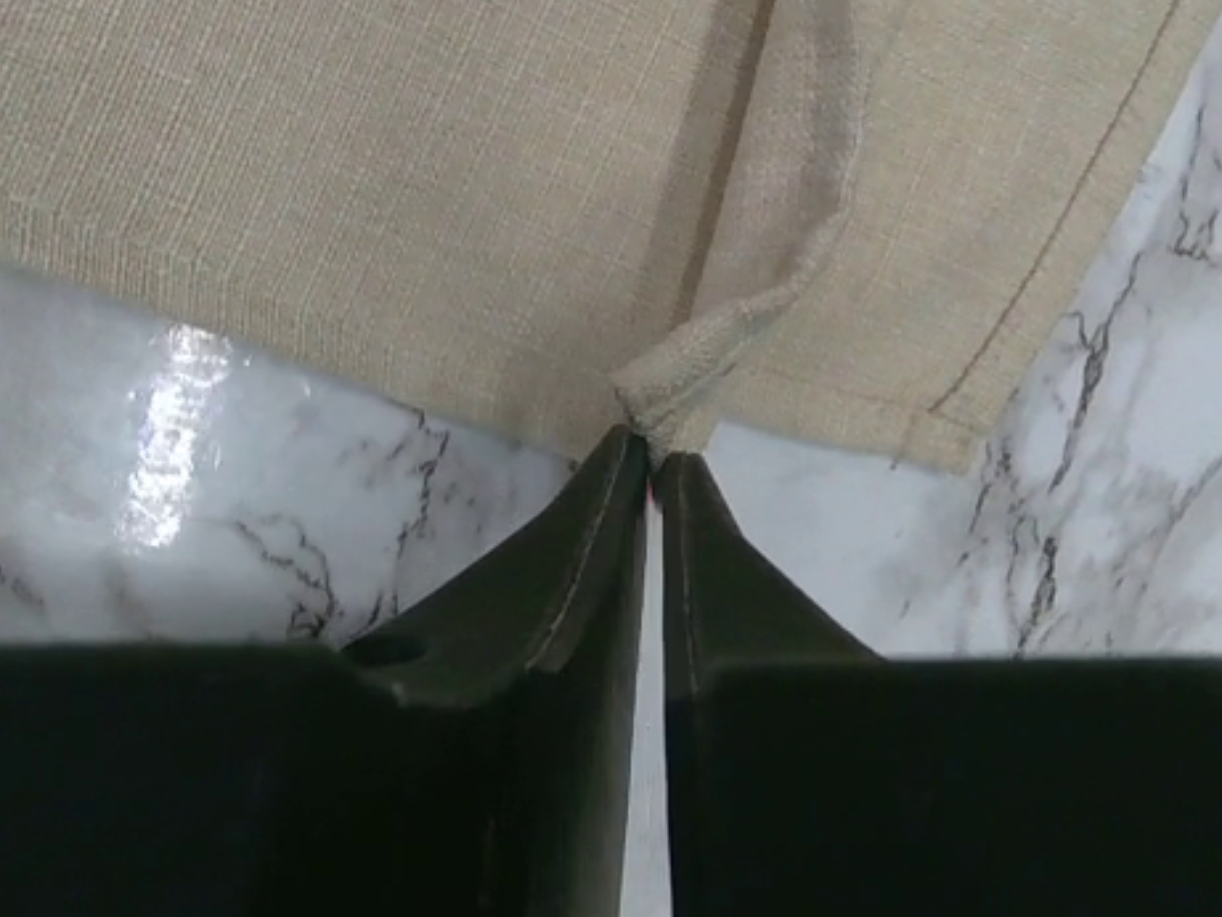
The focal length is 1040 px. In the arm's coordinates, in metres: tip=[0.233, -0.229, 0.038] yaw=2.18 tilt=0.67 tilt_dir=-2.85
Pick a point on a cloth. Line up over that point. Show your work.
Cloth: pixel (550, 67)
Going straight down, the gripper lands at: (620, 420)
Gap right in the image: about -0.010 m
Gap up in the image: about 0.057 m
Image right, in the arm's axes = (cos(yaw), sin(yaw)) = (cos(2.18), sin(2.18)) = (-0.572, 0.820)
Image up, in the arm's axes = (-sin(yaw), cos(yaw)) = (-0.820, -0.572)
Move = gap right * image right + gap up * image up = -0.010 * (-0.572, 0.820) + 0.057 * (-0.820, -0.572) = (-0.041, -0.041) m
Target = tip + move = (0.233, -0.229) + (-0.041, -0.041) = (0.192, -0.270) m
Length of the move = sqrt((-0.041)^2 + (-0.041)^2) = 0.058 m
Already lined up (within 0.02 m)? 0.058 >= 0.02, so no
